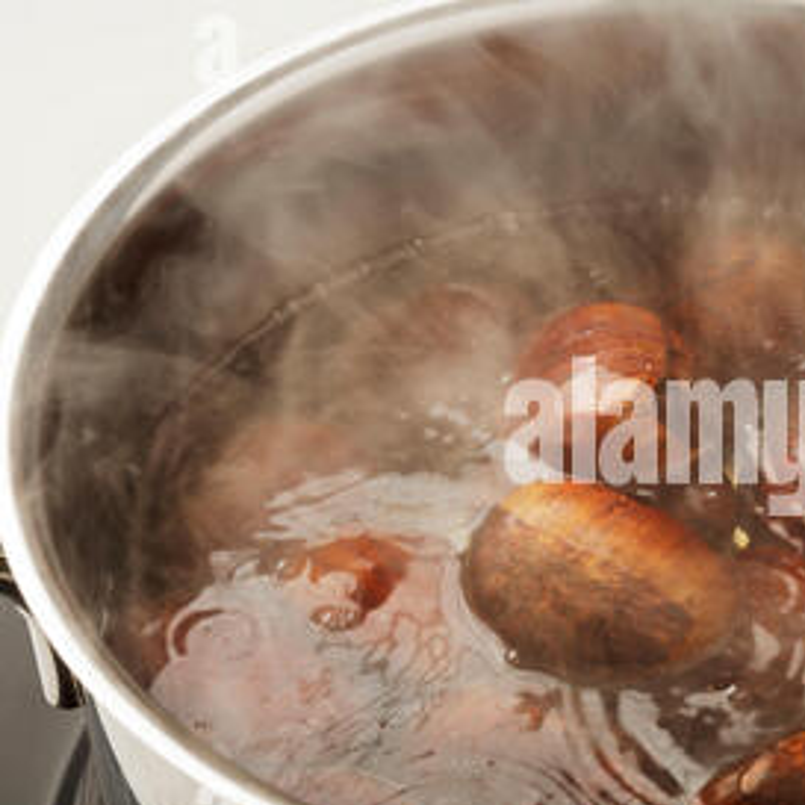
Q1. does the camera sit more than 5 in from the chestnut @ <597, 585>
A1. Yes

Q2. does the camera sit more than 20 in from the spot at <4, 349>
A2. No

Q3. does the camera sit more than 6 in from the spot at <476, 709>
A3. Yes

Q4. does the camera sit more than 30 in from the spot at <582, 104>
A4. No

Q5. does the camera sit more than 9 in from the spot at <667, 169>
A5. Yes

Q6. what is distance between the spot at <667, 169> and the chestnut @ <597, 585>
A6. ~103 mm

